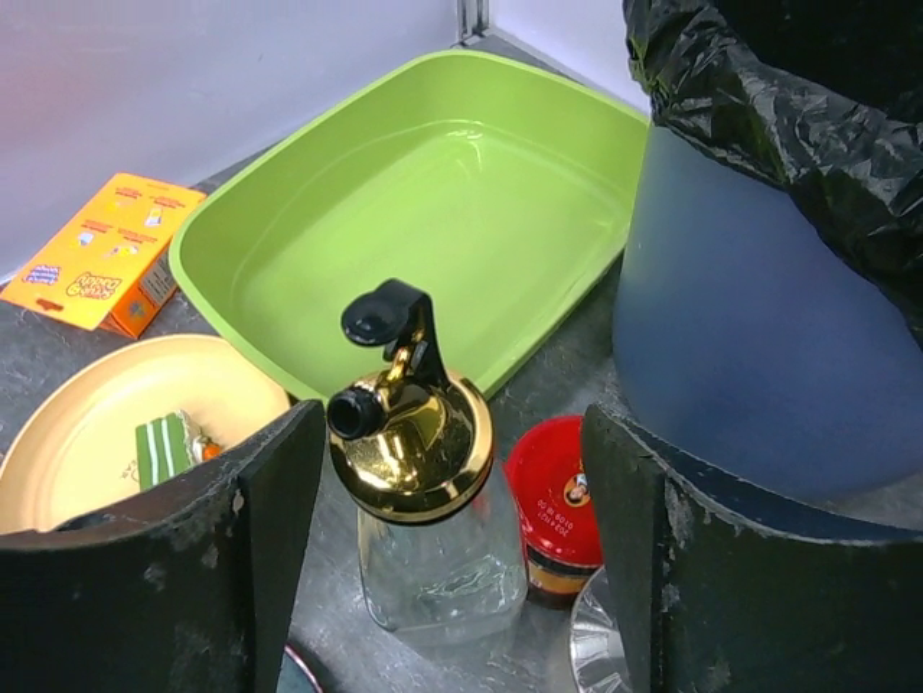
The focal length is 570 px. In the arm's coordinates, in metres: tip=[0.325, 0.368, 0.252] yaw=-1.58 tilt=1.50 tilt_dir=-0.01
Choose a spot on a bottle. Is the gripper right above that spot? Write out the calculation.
Bottle: pixel (411, 429)
Going straight down, the gripper lands at: (469, 604)
Gap right in the image ≈ -0.006 m
Gap up in the image ≈ -0.023 m, ignoring height (the point only appears above the landing spot because of the viewpoint)
Image right, in the arm's axes = (cos(yaw), sin(yaw)) = (cos(-1.58), sin(-1.58)) = (-0.009, -1.000)
Image up, in the arm's axes = (-sin(yaw), cos(yaw)) = (1.000, -0.009)
Move = gap right × image right + gap up × image up = -0.006 × (-0.009, -1.000) + (-0.023) × (1.000, -0.009) = (-0.023, 0.006) m
New position = tip + move = (0.325, 0.368) + (-0.023, 0.006) = (0.302, 0.374) m
Distance to move = √((-0.023)² + 0.006²) = 0.024 m
Lined up (within 0.02 m)? 0.024 ≥ 0.02, so no
